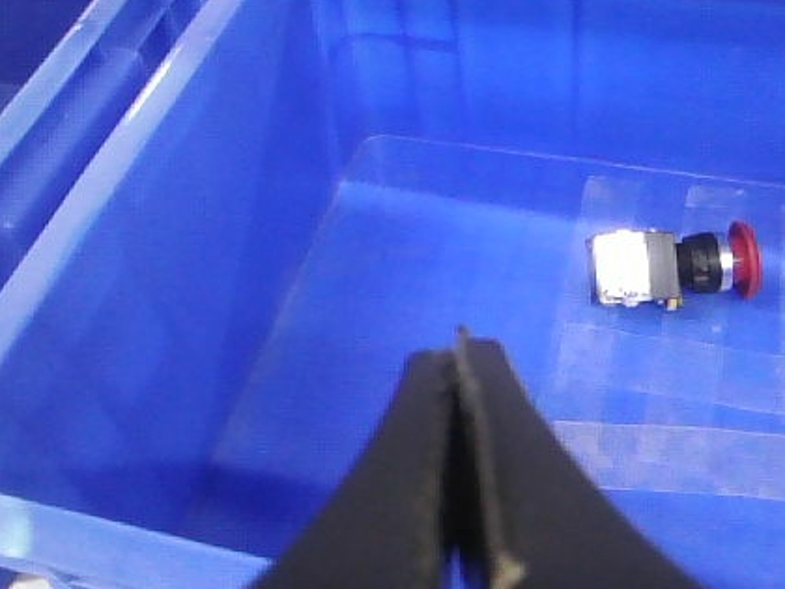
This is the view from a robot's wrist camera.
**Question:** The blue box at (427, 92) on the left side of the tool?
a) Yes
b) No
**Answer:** a

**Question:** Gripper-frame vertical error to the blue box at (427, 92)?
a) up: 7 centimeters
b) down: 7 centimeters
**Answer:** b

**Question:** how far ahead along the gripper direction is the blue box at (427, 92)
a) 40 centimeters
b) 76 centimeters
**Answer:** a

